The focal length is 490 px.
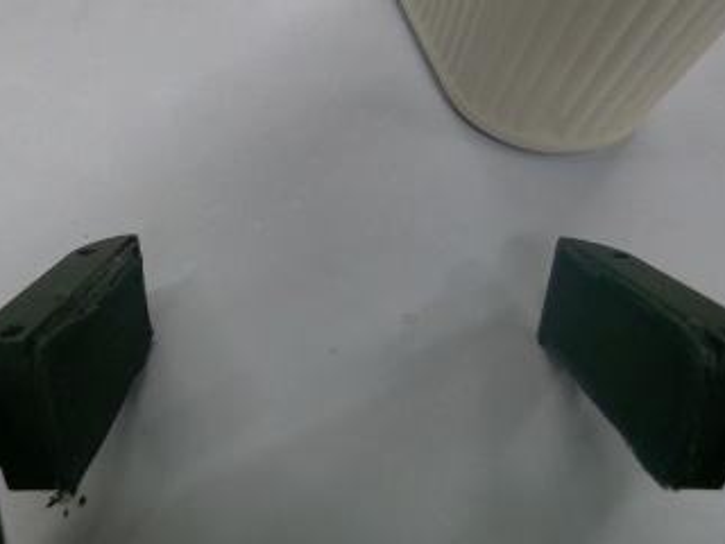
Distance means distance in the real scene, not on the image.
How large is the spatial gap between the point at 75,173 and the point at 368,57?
3.23 inches

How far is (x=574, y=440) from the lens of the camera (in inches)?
3.94

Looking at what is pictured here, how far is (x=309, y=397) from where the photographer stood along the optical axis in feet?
0.32

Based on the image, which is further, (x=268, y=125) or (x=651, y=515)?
(x=268, y=125)

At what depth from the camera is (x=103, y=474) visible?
88mm

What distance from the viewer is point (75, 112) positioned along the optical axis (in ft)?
0.39

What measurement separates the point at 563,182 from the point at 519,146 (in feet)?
0.04

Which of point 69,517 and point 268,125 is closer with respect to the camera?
point 69,517

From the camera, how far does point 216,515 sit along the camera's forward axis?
8.7cm

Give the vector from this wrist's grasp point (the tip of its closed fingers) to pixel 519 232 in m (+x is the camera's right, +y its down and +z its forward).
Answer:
(0.037, -0.011, 0.006)

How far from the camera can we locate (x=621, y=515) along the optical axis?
0.313ft

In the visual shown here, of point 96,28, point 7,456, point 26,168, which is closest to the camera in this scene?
point 7,456

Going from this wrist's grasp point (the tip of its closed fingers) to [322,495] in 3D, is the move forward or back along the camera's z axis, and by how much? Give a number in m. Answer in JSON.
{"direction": "back", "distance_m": 0.021}

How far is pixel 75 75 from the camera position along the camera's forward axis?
0.12 m

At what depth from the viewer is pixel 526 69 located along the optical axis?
108 millimetres

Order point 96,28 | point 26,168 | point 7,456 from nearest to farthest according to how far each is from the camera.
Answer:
point 7,456 < point 26,168 < point 96,28

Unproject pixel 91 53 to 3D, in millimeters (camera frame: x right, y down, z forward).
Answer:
(-74, -60, 128)

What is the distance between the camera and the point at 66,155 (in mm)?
114

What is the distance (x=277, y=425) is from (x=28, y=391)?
0.156 ft

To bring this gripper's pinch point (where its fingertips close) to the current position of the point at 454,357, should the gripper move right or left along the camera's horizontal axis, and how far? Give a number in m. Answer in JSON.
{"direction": "right", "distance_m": 0.020}

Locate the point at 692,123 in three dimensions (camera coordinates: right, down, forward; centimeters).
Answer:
(8.5, -3.9, 13.6)

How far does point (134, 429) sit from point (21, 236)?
53 millimetres

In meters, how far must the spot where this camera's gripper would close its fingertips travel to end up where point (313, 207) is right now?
0.02

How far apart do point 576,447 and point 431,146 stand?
0.07m

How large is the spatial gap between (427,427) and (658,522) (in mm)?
45

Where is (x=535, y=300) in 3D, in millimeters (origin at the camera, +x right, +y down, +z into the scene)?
(37, 6, 111)

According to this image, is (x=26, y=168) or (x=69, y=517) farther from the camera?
(x=26, y=168)
